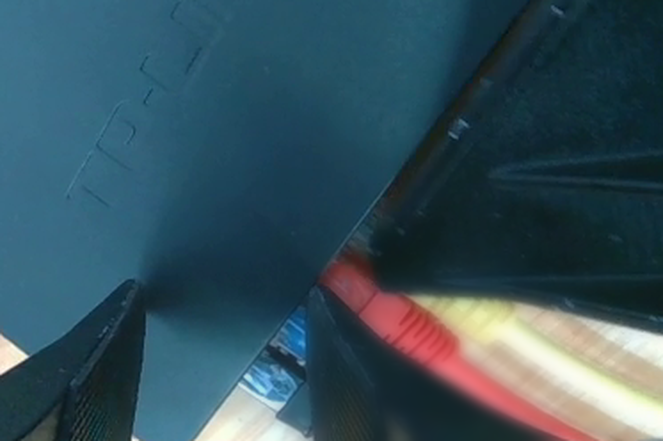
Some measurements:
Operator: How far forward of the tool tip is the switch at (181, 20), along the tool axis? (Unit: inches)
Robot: About 1.3 inches
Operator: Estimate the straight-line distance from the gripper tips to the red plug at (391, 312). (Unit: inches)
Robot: About 1.4 inches
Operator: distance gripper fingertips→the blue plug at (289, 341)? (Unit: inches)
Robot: About 0.8 inches
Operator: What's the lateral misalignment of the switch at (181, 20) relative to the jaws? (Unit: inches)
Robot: Left by 0.3 inches
